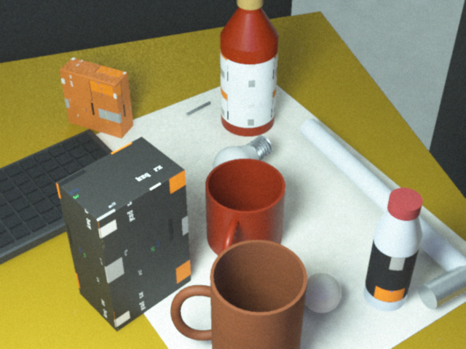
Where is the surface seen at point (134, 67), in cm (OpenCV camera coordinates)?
(-14.1, -15.3, 107.2)

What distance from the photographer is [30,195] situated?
33.49 inches

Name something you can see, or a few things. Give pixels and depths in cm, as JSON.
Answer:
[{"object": "box", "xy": [97, 97], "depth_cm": 92.2}, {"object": "bottle", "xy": [394, 251], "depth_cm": 69.4}]

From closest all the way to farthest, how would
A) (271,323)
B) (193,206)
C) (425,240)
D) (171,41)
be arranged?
(271,323), (425,240), (193,206), (171,41)

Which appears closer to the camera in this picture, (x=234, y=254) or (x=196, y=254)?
(x=234, y=254)

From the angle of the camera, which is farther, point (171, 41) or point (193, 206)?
point (171, 41)

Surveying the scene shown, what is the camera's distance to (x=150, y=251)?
704 millimetres

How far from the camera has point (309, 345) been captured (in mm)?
724

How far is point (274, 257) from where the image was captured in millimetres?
681

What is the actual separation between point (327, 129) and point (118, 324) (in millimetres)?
390

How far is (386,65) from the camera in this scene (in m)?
2.431

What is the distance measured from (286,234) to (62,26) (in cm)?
61.0

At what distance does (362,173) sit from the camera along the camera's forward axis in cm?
86.9

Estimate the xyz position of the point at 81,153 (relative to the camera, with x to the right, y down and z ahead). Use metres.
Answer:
(-0.182, -0.026, 0.906)

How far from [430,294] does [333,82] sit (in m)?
0.395

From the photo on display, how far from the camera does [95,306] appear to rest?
74.9 cm

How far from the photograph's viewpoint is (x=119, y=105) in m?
0.920

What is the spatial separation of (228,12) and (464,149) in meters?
0.498
